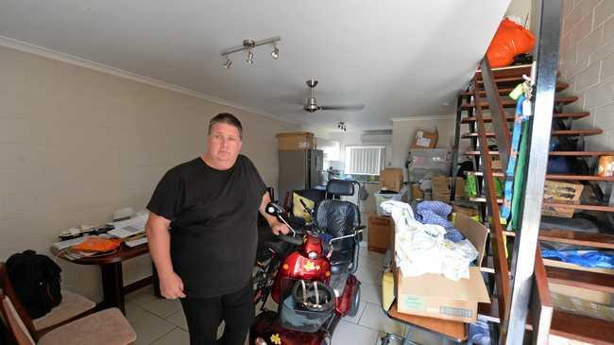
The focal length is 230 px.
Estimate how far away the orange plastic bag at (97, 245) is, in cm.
171.0
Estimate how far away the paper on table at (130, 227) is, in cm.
211.9
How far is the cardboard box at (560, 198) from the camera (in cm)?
167.5
